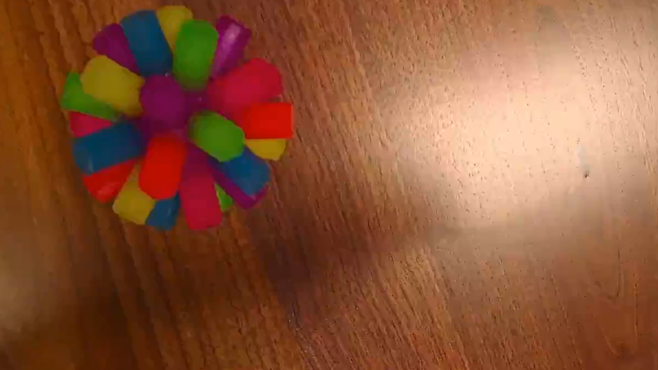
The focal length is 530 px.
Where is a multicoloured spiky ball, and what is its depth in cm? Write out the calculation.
Pixel: (180, 124)
Opposite edges: (138, 11), (217, 224)
Size in the image = sqrt((217 - 138)^2 + (224 - 11)^2) = 227 px
Physical size ≈ 6.8 cm
Distance = focal length * physical size / size in the image = 530 * 6.8 / 227 = 15.9 cm
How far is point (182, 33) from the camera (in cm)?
15.2
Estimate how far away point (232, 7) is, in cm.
20.3
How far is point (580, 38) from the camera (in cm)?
20.8
